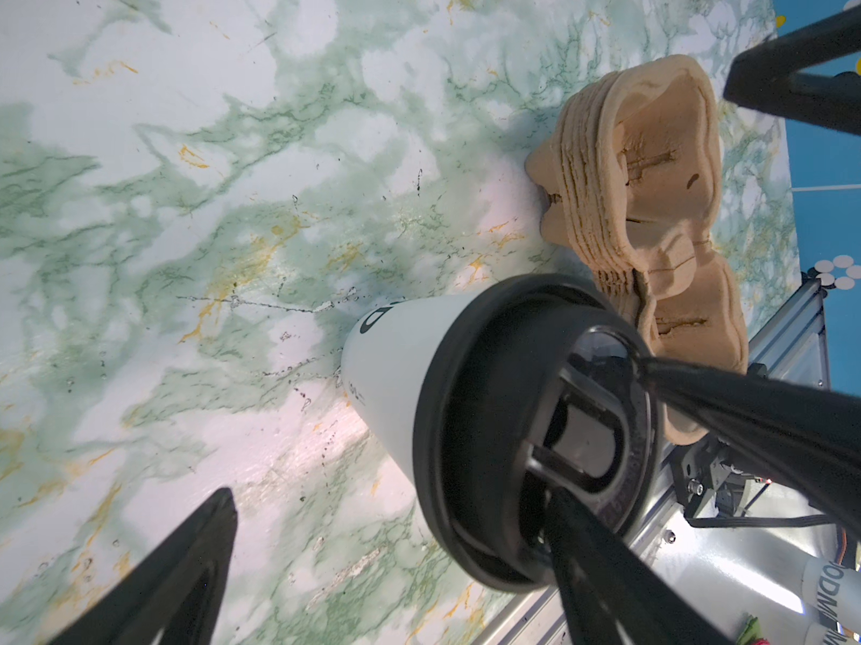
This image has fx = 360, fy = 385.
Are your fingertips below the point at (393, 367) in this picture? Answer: yes
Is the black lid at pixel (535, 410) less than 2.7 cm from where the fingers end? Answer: no
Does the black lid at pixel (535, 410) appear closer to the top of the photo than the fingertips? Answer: yes
